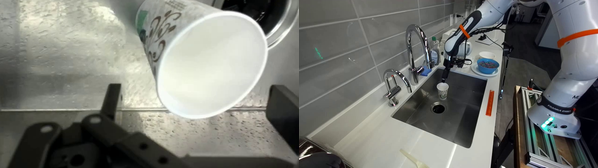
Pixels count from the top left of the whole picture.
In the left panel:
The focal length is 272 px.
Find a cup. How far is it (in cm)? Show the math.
Position in the image: (199, 61)
Opposite edges: (177, 114), (211, 7)
Apparent span = sqrt((211 - 177)^2 + (114 - 7)^2) = 112 px
Actual span ≈ 8.3 cm
Depth = focal length * actual span / apparent span = 272 * 8.3 / 112 = 20.2 cm
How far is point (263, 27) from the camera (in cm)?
34.4
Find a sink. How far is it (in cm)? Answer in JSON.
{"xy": [59, 56], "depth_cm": 28.0}
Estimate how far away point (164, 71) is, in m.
0.20
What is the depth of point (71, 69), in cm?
29.0
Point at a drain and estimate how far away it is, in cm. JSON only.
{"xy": [256, 1], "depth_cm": 33.0}
